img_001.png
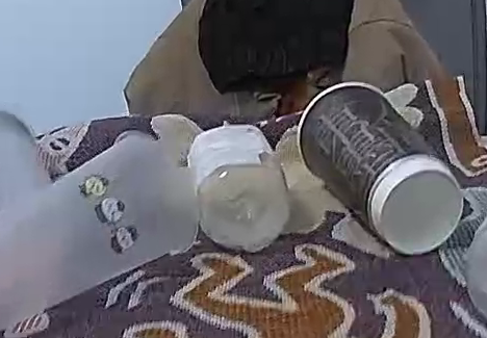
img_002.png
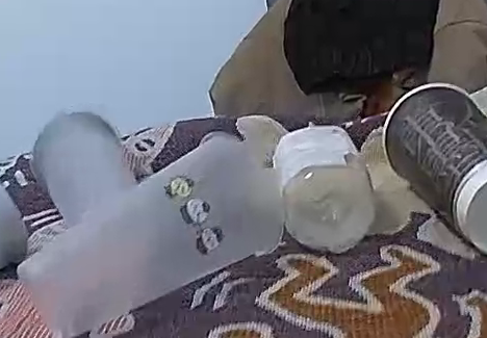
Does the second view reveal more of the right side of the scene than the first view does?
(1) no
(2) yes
(1) no
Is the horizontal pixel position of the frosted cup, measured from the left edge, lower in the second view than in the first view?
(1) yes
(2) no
(2) no
